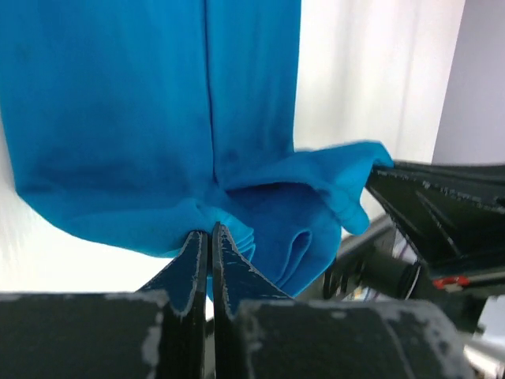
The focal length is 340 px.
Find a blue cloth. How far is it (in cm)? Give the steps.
Position in the image: (146, 84)
Endpoints: (9, 147), (382, 147)
Apparent size = 382 - 9 = 373 px
Real size: about 22.3 cm
Distance from the camera = focal length * real size / apparent size = 340 * 22.3 / 373 = 20.3 cm
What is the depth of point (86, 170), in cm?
20.0
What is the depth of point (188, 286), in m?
0.083
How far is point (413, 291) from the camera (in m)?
0.435
